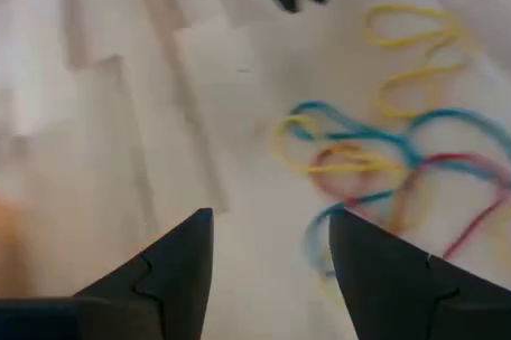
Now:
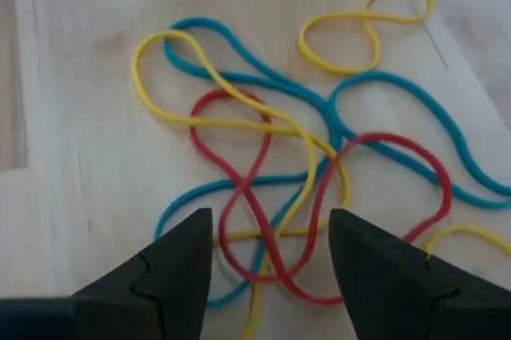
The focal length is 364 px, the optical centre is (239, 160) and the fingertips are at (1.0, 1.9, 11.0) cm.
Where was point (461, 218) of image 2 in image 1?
out of view
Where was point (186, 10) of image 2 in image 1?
[299, 97]
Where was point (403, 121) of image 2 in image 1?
[462, 141]
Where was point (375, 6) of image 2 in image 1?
[430, 60]
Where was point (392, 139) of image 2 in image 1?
[453, 156]
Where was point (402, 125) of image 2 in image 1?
[462, 144]
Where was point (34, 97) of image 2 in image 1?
[223, 170]
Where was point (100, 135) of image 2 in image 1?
[265, 187]
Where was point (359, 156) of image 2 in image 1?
[430, 171]
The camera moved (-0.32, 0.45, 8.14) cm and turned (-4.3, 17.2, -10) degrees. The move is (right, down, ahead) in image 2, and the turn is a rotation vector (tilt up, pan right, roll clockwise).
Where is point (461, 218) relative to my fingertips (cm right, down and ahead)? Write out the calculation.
Same point in image 1: out of view, so can't triangulate
Estimated depth ≈ 12.3 cm
Right of the camera = (x − centre x) × depth ÷ focal length = (461 − 239) × 12.3 ÷ 364 = 7.5 cm
Down from the camera = (y − centre y) × depth ÷ focal length = (218 − 160) × 12.3 ÷ 364 = 2.0 cm
Offset = (right, down, depth) − fingertips = (7.5, 2.0, 12.3) − (1.0, 1.9, 11.0) = (6.5, 0.1, 1.3) cm
Between the fingers? no
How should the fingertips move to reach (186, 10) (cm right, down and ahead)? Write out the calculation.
Same point in image 1: (299, 97)
Lens distortion: small
Without the rotation = (299, 97) rotated by (4.3, -17.2, 10) degrees = (202, 71)
Parallax in y = 71 − 10 = 61 px
Pixels from centre = 71 − 160 = -89 px
Depth = (focal length × move down − pixels from centre × move ahead) ÷ parallax = (364 × 0.45 − (-89) × 8.14) ÷ 61 = (163.8 − (-724.46)) ÷ 61 = 888.26 ÷ 61 = 14.6 cm
Right of the camera = (x − centre x) × depth ÷ focal length = (186 − 239) × 14.6 ÷ 364 = -2.1 cm
Down from the camera = (y − centre y) × depth ÷ focal length = (10 − 160) × 14.6 ÷ 364 = -6.0 cm
Offset = (right, down, depth) − fingertips = (-2.1, -6.0, 14.6) − (1.0, 1.9, 11.0) = (-3.1, -7.9, 3.6) cm
Between the fingers? no
